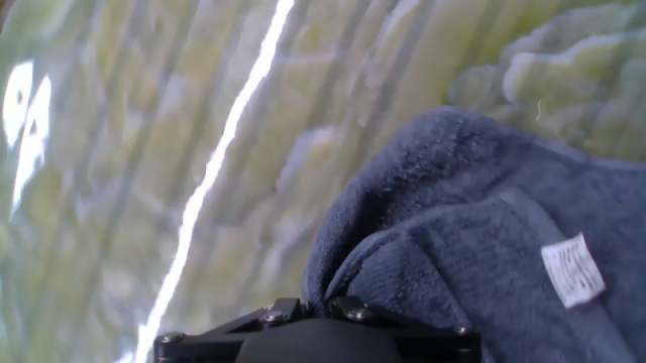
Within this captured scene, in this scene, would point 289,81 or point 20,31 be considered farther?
point 20,31

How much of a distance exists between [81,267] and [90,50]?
154 millimetres

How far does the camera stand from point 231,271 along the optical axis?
30.3cm

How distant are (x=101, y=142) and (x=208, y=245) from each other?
0.349 ft

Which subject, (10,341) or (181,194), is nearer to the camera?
(181,194)

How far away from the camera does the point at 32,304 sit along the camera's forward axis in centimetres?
33.3

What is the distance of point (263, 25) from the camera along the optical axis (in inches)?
11.79

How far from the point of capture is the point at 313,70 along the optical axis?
0.292 m

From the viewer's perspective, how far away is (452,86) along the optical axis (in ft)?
0.872

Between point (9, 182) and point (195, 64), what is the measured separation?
0.546 feet

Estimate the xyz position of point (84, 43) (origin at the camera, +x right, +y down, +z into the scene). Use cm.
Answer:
(-17.2, -9.5, 32.6)

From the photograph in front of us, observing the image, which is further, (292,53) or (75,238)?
(75,238)

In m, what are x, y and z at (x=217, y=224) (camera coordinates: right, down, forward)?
(-0.073, 0.031, 0.306)

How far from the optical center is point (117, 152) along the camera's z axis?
32.0cm

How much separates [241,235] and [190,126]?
8.2cm

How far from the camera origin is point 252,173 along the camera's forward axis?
30.1cm

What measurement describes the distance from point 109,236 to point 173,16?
0.522 ft

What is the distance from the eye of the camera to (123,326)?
319 mm

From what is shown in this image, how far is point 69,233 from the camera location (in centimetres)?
32.7

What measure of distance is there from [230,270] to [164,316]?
58mm

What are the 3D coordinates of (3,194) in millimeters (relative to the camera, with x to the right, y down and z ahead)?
(-237, 12, 336)
